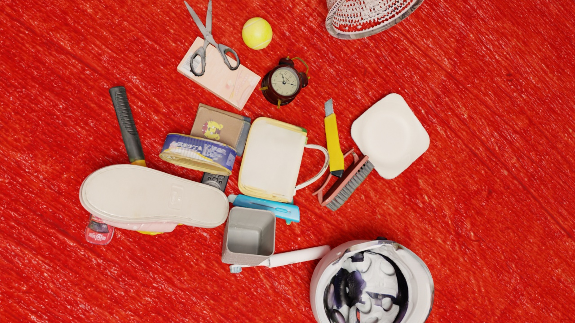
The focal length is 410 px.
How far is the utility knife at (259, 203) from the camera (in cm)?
86.6
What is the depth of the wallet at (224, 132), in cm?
85.8
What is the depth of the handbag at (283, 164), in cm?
86.3
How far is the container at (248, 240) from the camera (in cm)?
81.0
